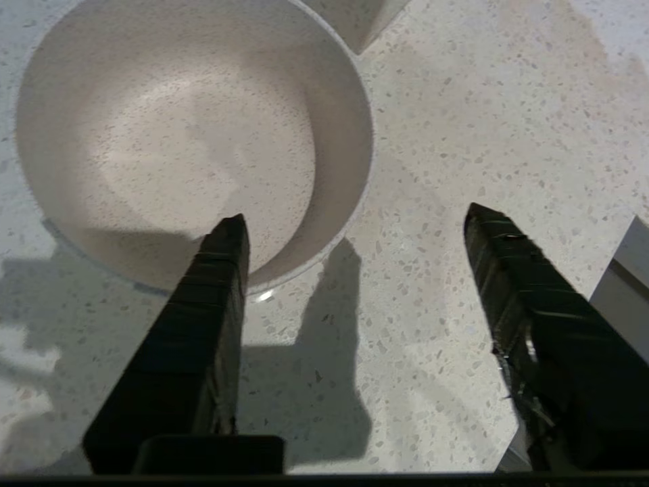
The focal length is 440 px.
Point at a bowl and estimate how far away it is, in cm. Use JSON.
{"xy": [186, 134], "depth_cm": 19.8}
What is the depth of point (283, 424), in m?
0.183
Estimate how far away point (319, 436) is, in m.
0.185
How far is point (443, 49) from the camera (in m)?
0.248
